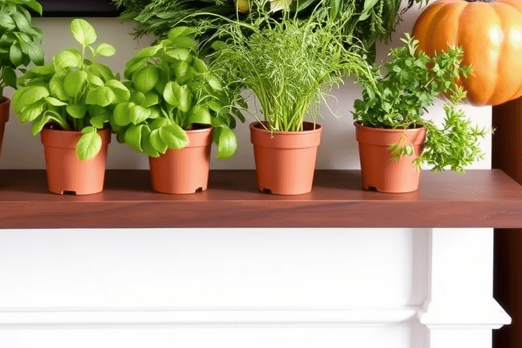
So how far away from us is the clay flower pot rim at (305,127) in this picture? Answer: 1.50m
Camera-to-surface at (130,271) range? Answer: 1.53m
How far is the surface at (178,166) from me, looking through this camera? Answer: 1.46m
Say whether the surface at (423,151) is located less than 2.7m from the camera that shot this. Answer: Yes
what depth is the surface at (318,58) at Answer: 1.46m
